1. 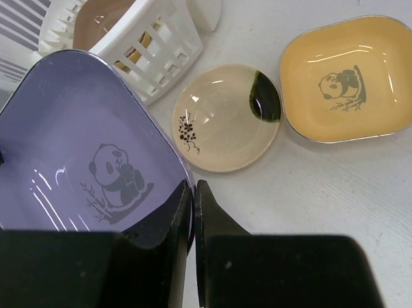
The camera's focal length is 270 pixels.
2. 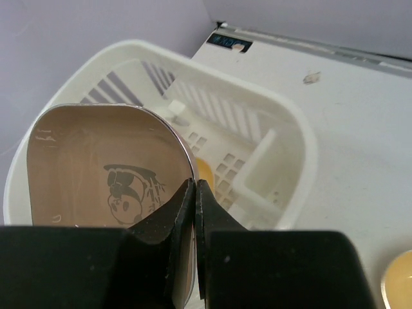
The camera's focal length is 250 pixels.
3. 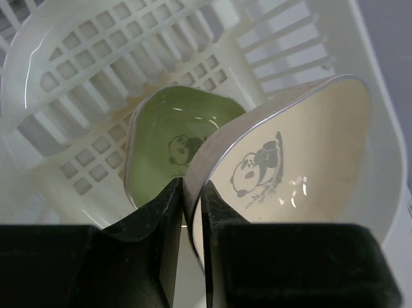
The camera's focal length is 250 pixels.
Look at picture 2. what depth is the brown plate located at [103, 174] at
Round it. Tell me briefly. Estimated at 19 cm.
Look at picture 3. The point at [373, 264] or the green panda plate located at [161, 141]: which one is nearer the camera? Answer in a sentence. Pretty sure it's the point at [373, 264].
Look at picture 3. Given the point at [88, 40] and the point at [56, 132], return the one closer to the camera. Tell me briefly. Should be the point at [56, 132].
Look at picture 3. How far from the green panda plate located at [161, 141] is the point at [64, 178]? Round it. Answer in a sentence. I'd say 11 cm.
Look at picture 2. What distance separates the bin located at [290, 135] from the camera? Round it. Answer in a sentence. The depth is 27 cm.
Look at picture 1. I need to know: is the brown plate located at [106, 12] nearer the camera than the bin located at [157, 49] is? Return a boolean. False
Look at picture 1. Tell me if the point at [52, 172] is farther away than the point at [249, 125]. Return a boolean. False
